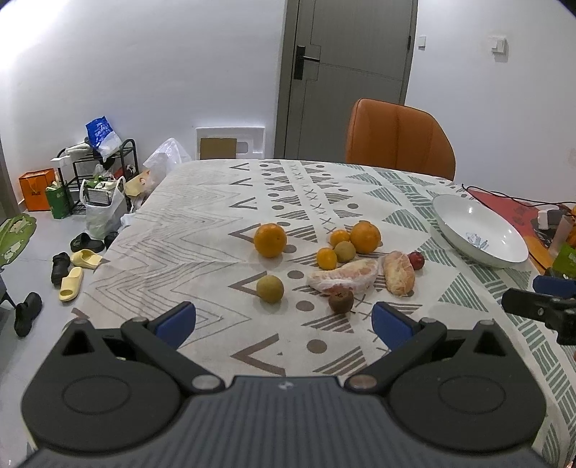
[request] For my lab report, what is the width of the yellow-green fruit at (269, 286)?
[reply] 2.7 centimeters.
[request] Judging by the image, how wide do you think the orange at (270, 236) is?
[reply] 3.8 centimeters.
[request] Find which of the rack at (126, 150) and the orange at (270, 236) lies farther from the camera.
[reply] The rack.
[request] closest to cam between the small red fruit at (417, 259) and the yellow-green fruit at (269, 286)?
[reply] The yellow-green fruit.
